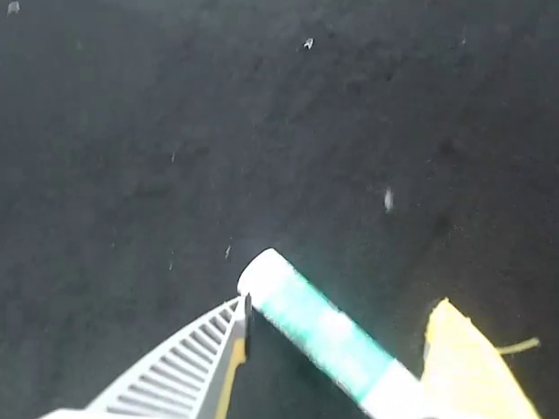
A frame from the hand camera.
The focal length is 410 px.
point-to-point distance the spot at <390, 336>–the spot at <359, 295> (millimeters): 20
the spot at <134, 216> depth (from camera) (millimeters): 183
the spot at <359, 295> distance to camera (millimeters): 173
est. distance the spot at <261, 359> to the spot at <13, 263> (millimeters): 113
